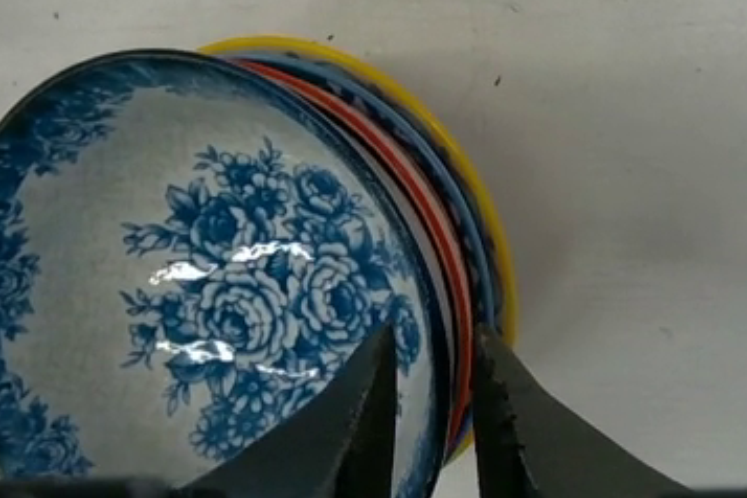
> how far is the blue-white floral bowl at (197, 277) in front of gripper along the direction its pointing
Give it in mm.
Estimated 40 millimetres.
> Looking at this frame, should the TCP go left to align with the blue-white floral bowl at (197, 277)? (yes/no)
Yes.
